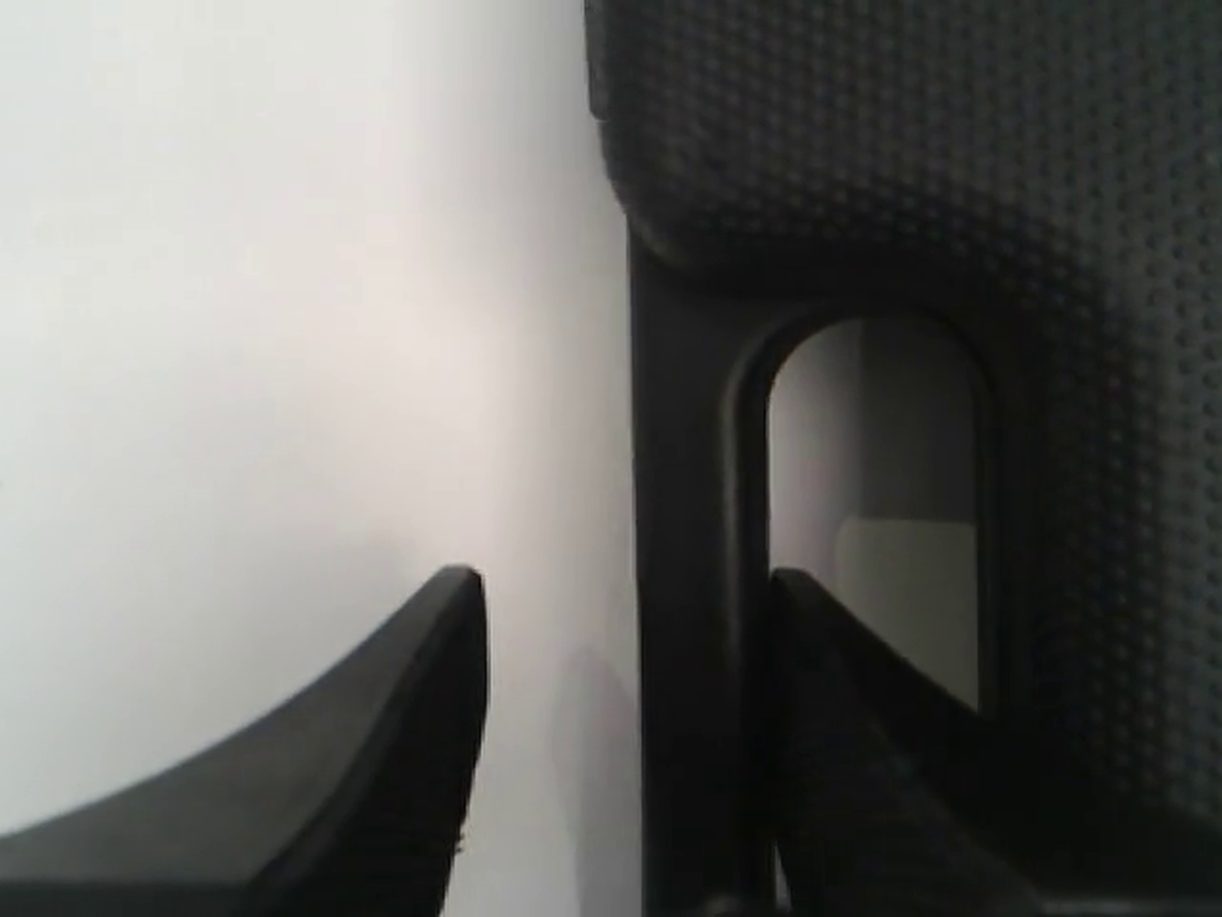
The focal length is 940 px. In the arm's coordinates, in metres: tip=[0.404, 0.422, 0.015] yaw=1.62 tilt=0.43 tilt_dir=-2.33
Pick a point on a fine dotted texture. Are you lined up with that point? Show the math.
Fine dotted texture: at (1033, 142)
Where the gripper would land: (665, 632)
Gap right in the picture ≈ 0.043 m
Gap up in the picture ≈ 0.062 m
Picture right, in the arm's axes = (cos(yaw), sin(yaw)) = (cos(1.62), sin(1.62)) = (-0.049, 0.999)
Picture up, in the arm's axes = (-sin(yaw), cos(yaw)) = (-0.999, -0.049)
Move = gap right × picture right + gap up × picture up = 0.043 × (-0.049, 0.999) + 0.062 × (-0.999, -0.049) = (-0.064, 0.040) m
New position = tip + move = (0.404, 0.422) + (-0.064, 0.040) = (0.340, 0.462) m
Length of the move = √((-0.064)² + 0.040²) = 0.075 m
Lined up (within 0.02 m)? 0.075 ≥ 0.02, so no
